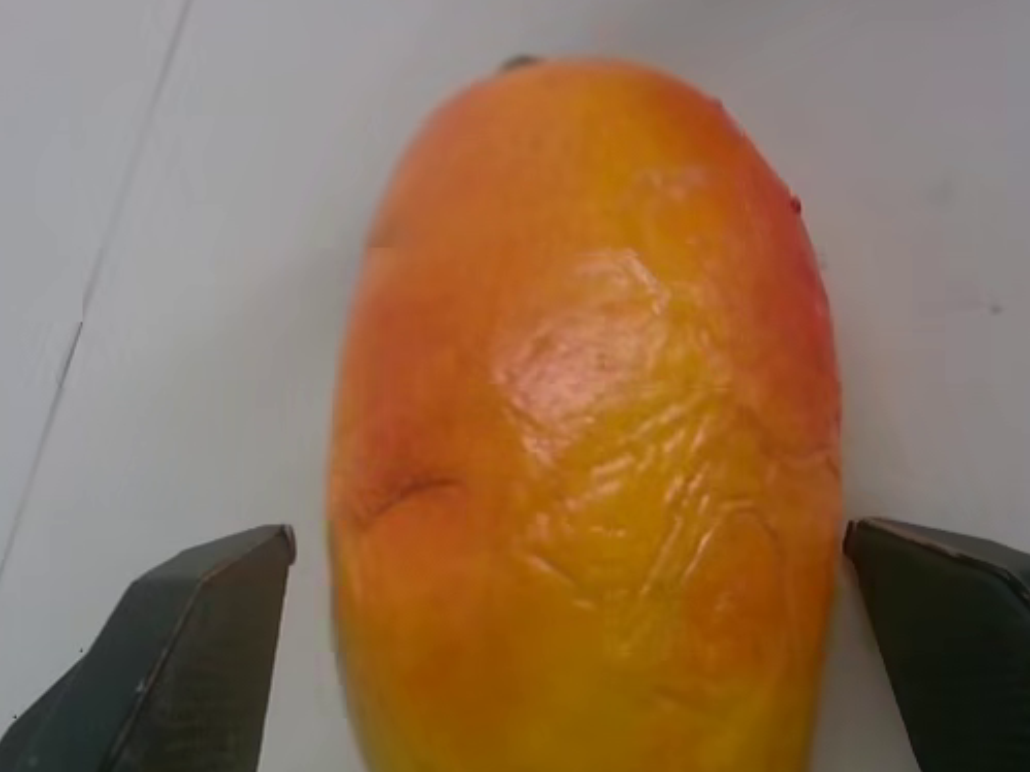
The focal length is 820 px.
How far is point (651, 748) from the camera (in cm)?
6.7
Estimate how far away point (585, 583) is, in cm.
6.8
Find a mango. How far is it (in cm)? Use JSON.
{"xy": [593, 506], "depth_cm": 6.9}
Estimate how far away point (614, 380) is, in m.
0.07
